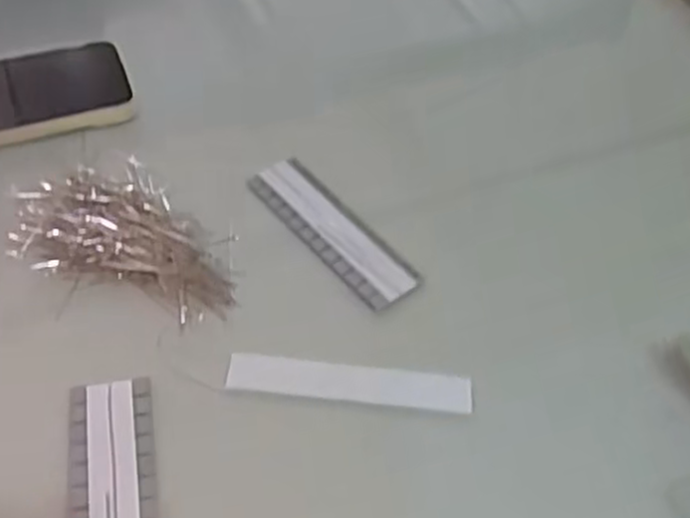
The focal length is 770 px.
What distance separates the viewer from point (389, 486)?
0.376 metres

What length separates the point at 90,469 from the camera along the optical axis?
0.361 metres

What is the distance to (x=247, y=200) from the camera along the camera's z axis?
0.486 metres

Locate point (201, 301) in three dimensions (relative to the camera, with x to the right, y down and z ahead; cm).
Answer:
(-7.9, 2.3, 42.7)

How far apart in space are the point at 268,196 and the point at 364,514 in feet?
0.673

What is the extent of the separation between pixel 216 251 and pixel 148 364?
0.083m

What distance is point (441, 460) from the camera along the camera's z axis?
385 mm

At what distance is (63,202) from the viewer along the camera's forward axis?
45.9 centimetres

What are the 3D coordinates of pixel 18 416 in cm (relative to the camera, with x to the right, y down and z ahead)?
(-15.8, 7.6, 37.5)

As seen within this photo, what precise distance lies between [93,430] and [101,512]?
41mm

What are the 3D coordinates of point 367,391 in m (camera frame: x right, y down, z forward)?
(0.012, 0.069, 0.401)

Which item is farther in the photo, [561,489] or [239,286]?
[239,286]

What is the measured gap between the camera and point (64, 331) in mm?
405

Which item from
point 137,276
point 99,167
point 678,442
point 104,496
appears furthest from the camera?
point 99,167

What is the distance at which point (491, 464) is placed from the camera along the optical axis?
38.4cm

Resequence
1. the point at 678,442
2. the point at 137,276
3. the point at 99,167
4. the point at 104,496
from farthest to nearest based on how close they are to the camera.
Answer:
the point at 99,167 → the point at 137,276 → the point at 678,442 → the point at 104,496

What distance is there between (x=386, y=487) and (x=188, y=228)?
0.186m

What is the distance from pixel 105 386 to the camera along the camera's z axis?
0.386 meters

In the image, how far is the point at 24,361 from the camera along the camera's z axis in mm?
392

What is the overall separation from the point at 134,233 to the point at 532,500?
259mm

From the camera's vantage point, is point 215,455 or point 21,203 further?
point 21,203

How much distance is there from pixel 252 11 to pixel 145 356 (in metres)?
0.390

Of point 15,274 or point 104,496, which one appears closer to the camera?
point 104,496
